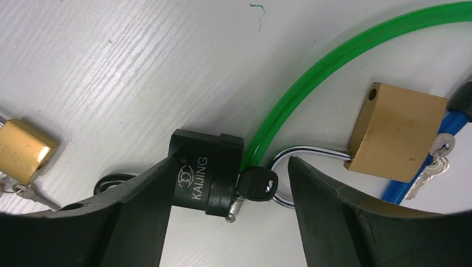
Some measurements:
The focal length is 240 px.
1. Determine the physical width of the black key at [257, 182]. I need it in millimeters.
roughly 29 mm
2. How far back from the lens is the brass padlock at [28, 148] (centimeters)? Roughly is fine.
roughly 16 cm
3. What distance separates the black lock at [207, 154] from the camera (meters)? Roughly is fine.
roughly 0.15 m
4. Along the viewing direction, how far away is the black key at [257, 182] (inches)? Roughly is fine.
roughly 6 in
